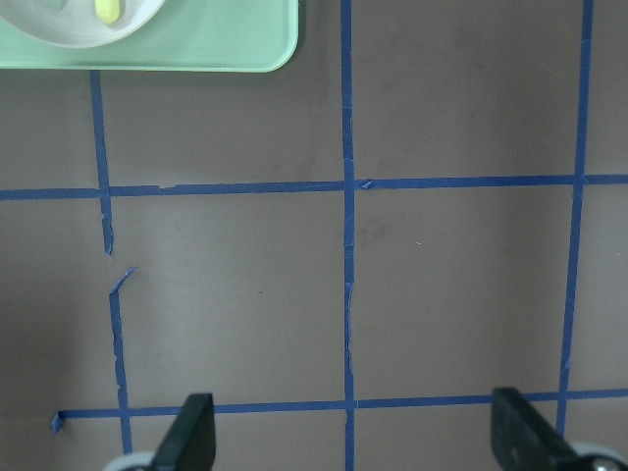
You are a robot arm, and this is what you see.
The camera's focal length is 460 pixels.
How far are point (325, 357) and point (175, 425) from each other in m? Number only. 0.380
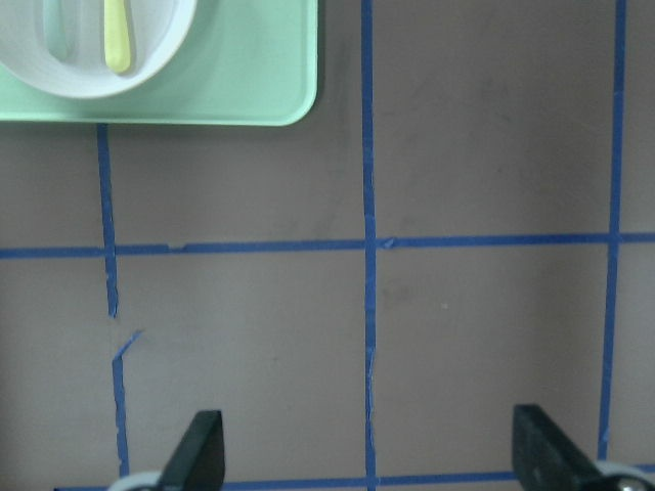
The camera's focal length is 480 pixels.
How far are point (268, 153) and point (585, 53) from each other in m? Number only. 0.307
